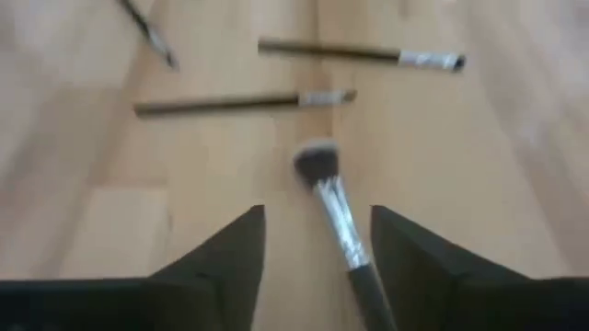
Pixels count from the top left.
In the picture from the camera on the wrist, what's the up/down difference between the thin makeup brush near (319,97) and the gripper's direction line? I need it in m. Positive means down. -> -0.029
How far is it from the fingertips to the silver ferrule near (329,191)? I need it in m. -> 0.054
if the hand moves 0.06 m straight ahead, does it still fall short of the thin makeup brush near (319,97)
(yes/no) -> Yes.
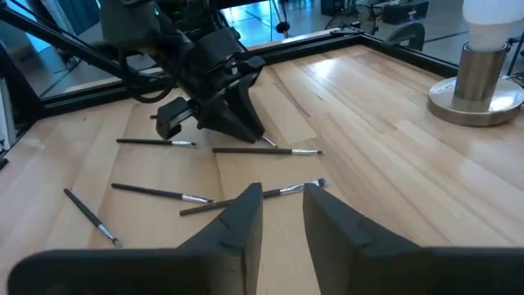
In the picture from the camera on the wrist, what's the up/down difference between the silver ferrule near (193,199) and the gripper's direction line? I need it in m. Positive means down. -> +0.094
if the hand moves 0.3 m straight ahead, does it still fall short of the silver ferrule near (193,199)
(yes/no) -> No.
